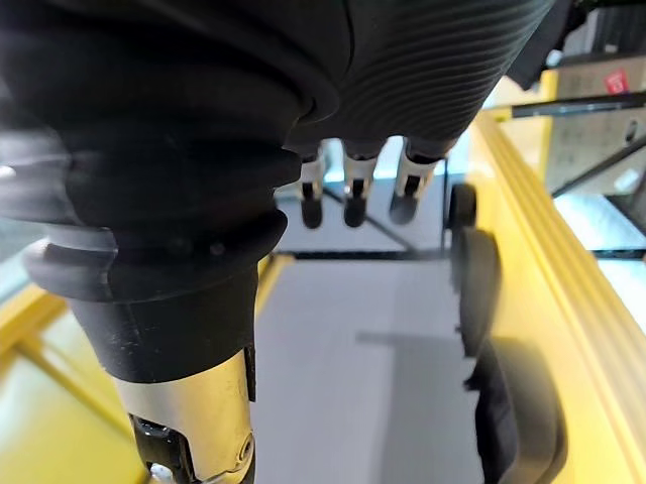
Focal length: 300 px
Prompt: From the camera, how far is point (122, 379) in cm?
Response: 6.9 cm

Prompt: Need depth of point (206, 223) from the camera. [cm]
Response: 5.7 cm

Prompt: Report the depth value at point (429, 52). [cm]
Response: 6.5 cm

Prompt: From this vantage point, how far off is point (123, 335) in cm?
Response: 6.4 cm

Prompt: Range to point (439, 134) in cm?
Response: 9.8 cm

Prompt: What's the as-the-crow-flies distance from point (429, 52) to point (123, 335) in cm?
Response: 8.9 cm

